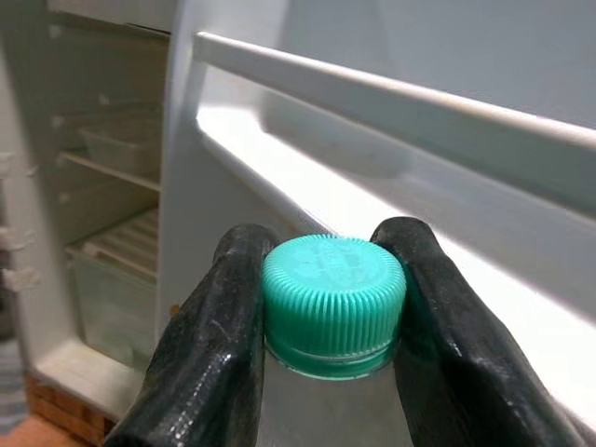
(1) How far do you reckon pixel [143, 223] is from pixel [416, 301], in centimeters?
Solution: 76.6 cm.
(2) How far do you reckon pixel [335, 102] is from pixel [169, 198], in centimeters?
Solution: 16.5 cm.
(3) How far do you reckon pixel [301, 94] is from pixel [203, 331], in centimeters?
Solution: 10.4 cm.
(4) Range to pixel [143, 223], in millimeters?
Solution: 761 mm.
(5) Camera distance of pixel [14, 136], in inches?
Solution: 21.3 in.
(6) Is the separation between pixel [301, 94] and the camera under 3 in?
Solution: No.
